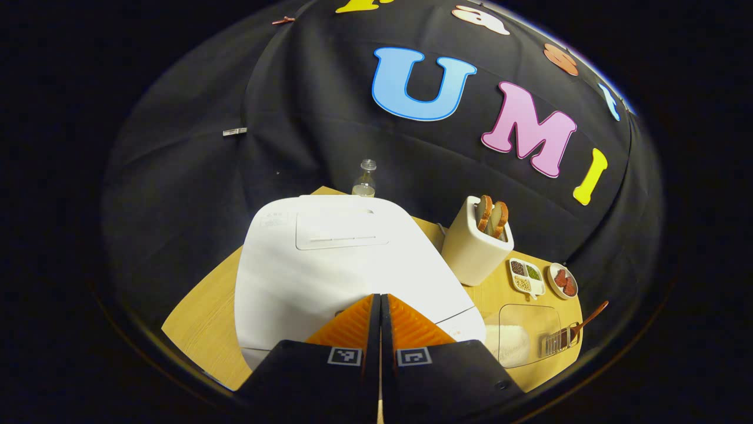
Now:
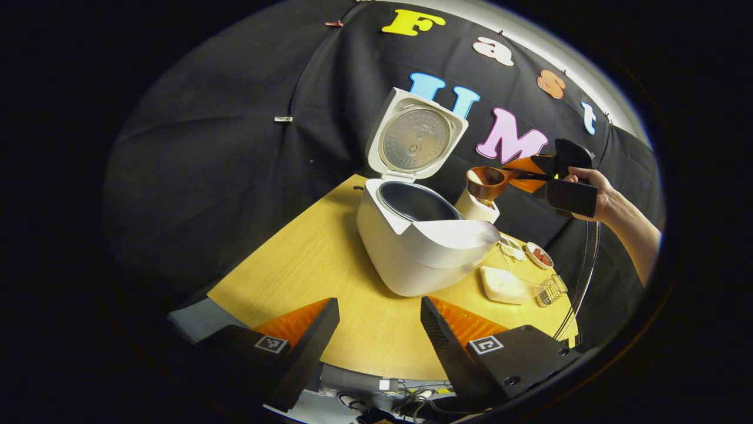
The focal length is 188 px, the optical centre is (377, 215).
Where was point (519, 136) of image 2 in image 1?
[539, 121]
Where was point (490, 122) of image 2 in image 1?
[497, 102]
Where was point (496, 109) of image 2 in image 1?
[503, 84]
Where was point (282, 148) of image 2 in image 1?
[239, 164]
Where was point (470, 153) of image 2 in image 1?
[473, 147]
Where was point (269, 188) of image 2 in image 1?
[237, 208]
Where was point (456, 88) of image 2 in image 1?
[441, 59]
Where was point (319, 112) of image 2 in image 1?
[273, 116]
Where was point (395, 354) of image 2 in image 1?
out of view
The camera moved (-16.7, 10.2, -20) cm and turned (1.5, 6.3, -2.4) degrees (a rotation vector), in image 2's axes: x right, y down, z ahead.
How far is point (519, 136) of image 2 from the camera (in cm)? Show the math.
Match in image 1: (539, 121)
Lens distortion: too large to triangulate
Estimated depth ~ 62.7 cm
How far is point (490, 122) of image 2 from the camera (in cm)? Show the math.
Match in image 1: (497, 102)
Lens distortion: too large to triangulate
Estimated depth ~ 64.1 cm
